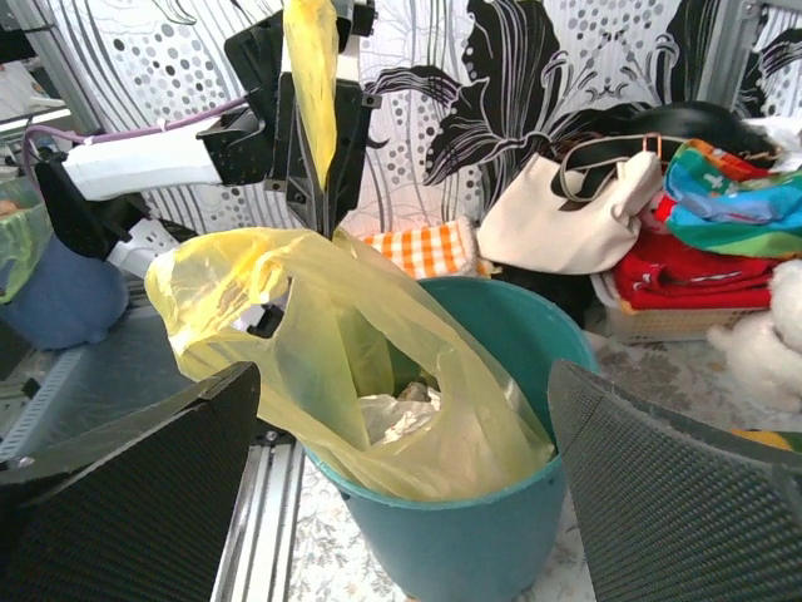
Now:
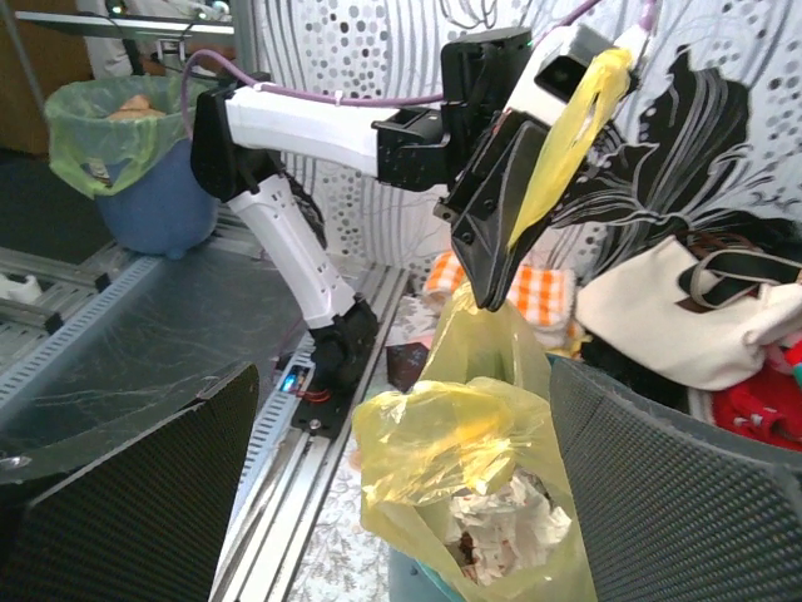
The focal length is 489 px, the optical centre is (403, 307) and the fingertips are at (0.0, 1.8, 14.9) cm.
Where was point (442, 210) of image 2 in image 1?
[271, 182]
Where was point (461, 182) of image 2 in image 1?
[276, 152]
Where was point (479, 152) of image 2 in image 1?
[276, 120]
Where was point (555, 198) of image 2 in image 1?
[333, 129]
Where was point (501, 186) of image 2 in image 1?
[299, 139]
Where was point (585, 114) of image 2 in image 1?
[309, 46]
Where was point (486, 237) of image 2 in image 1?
[308, 189]
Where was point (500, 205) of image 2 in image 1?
[303, 155]
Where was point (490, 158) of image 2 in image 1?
[285, 121]
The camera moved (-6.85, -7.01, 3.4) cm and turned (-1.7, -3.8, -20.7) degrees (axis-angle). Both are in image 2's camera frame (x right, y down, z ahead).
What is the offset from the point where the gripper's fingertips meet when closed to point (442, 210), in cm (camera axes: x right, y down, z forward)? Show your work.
Match in image 1: (271, 182)
Lens distortion: small
With the camera's turn undone = (271, 182) rotated by (1.7, 3.8, 20.7) degrees = (358, 136)
Parallax in x = 358 - 442 = -84 px
Pixels from centre = 358 - 403 = -45 px
Depth = (focal length * move right - pixels from centre * move ahead) / parallax = (489 * (-6.85) - (-45) * 3.4) / (-84) = (-3349.65 - (-153)) / (-84) = -3196.65 / (-84) = 38.1 cm
Right of the camera = (x - centre x) * depth / focal length = (442 - 403) * 38.1 / 489 = 3.0 cm
Down from the camera = (y - centre y) * depth / focal length = (210 - 307) * 38.1 / 489 = -7.6 cm
Offset = (right, down, depth) - fingertips = (3.0, -7.6, 38.1) - (0.0, 1.8, 14.9) = (3.0, -9.4, 23.2) cm
Between the fingers? no
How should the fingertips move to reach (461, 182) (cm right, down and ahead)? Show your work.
Match in image 1: (276, 152)
Lens distortion: small
With the camera's turn undone = (276, 152) rotated by (1.7, 3.8, 20.7) degrees = (373, 109)
Parallax in x = 373 - 461 = -88 px
Pixels from centre = 373 - 403 = -30 px
Depth = (focal length * move right - pixels from centre * move ahead) / parallax = (489 * (-6.85) - (-30) * 3.4) / (-88) = (-3349.65 - (-102)) / (-88) = -3247.65 / (-88) = 36.9 cm
Right of the camera = (x - centre x) * depth / focal length = (461 - 403) * 36.9 / 489 = 4.4 cm
Down from the camera = (y - centre y) * depth / focal length = (182 - 307) * 36.9 / 489 = -9.4 cm
Offset = (right, down, depth) - fingertips = (4.4, -9.4, 36.9) - (0.0, 1.8, 14.9) = (4.4, -11.2, 22.0) cm
Between the fingers? no
